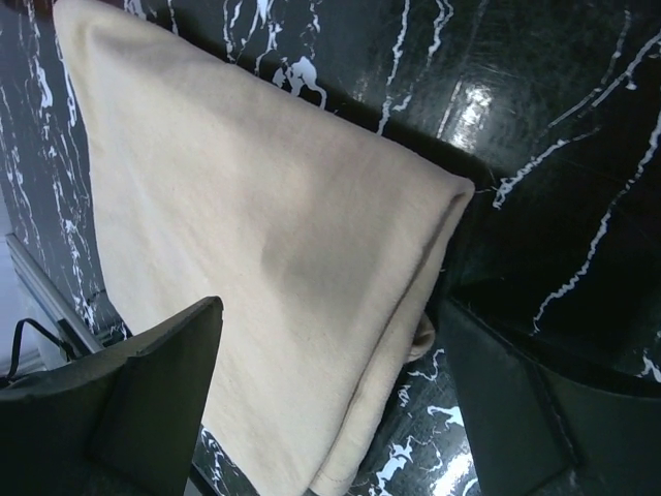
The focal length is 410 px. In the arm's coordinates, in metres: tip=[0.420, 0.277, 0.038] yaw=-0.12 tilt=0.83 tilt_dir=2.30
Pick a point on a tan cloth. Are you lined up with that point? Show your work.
Tan cloth: at (238, 191)
Where the gripper would land if lowered vertically: (333, 303)
Error right in the image ~ -0.049 m
Error up in the image ~ 0.035 m
Image right, in the arm's axes = (cos(yaw), sin(yaw)) = (cos(-0.12), sin(-0.12)) = (0.993, -0.120)
Image up, in the arm's axes = (-sin(yaw), cos(yaw)) = (0.120, 0.993)
Move = error right * image right + error up * image up = -0.049 * (0.993, -0.120) + 0.035 * (0.120, 0.993) = (-0.044, 0.041) m
Target = tip + move = (0.420, 0.277) + (-0.044, 0.041) = (0.376, 0.318) m
Length of the move = sqrt((-0.044)**2 + 0.041**2) = 0.060 m
Lined up (within 0.02 m)? 0.060 >= 0.02, so no
